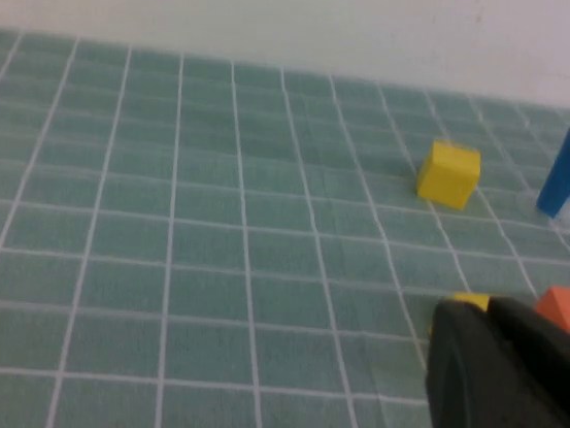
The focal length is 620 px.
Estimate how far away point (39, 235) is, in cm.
38.1
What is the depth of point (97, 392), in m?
0.305
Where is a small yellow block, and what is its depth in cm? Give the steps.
Location: (449, 174)
Edge pixels: (440, 202), (458, 146)
Apparent size = √((458 − 440)² + (202 − 146)²) = 59 px
Real size ≈ 4.5 cm
Distance = focal length × real size ÷ apparent size = 620 × 4.5 ÷ 59 = 47.3 cm
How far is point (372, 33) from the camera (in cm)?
62.2
